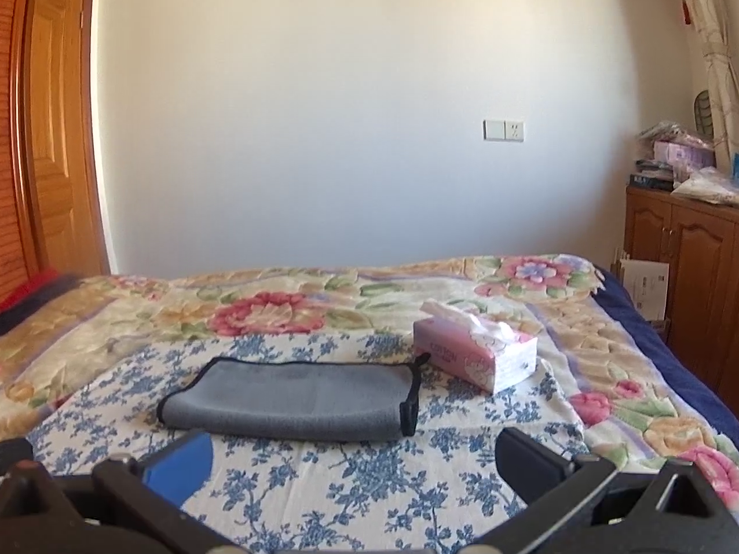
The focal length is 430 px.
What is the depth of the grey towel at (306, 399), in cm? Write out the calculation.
Actual size: about 30.4 cm
Edges: (164, 398), (417, 400)
Size in pixels = sqrt((417 - 164)^2 + (400 - 398)^2) = 253 px
Depth = focal length * actual size / size in pixels = 430 * 30.4 / 253 = 51.7 cm
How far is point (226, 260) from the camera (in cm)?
197.1
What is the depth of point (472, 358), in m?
0.526
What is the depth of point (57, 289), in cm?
95.8
